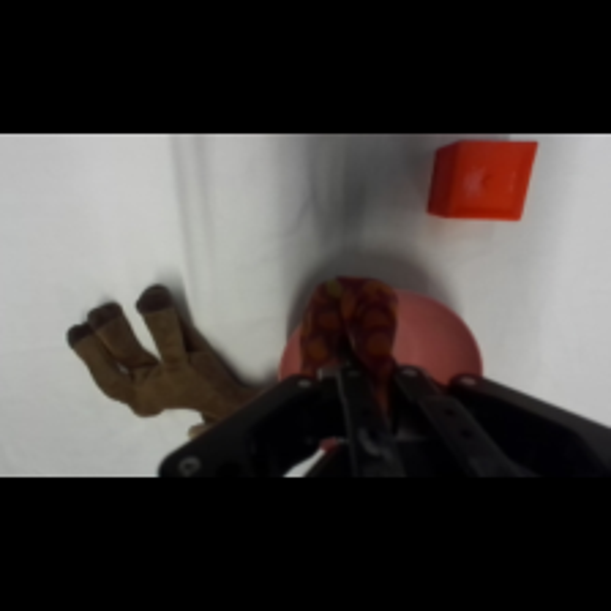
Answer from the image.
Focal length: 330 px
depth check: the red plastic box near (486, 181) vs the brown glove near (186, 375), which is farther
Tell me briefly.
The brown glove lies farther out.

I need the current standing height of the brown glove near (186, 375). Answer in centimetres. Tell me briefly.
Its top is 5.4 cm up.

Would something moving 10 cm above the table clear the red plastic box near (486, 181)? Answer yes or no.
Yes

